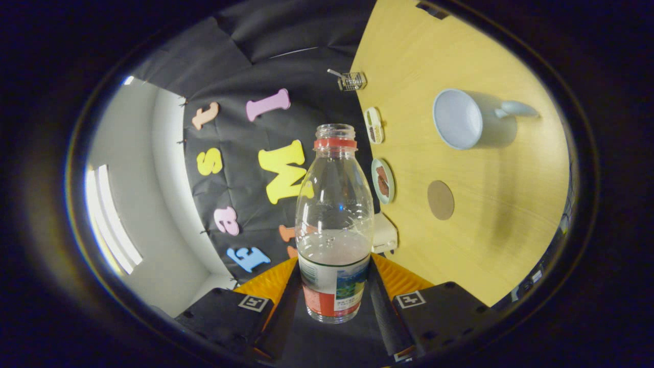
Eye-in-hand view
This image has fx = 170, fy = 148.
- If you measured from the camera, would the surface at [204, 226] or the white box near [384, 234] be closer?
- the white box near [384, 234]
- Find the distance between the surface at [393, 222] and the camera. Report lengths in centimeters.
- about 64.4 cm
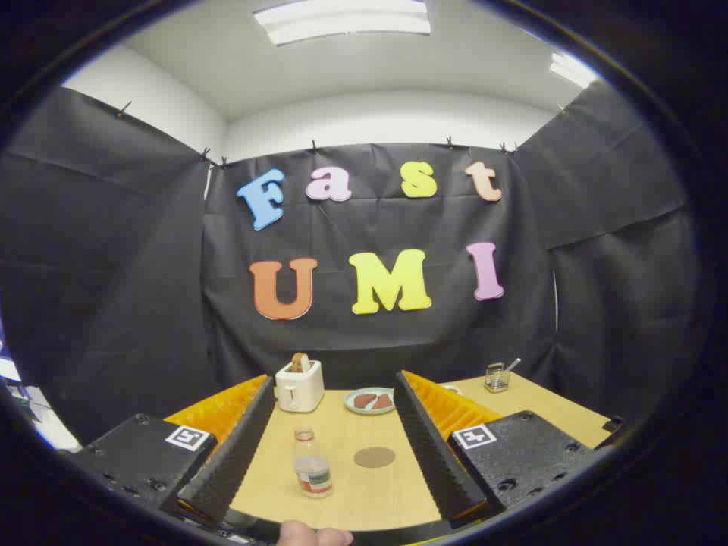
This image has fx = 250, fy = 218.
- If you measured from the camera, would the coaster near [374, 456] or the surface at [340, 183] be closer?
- the coaster near [374, 456]
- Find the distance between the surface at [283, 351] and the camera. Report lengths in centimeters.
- about 102.0 cm
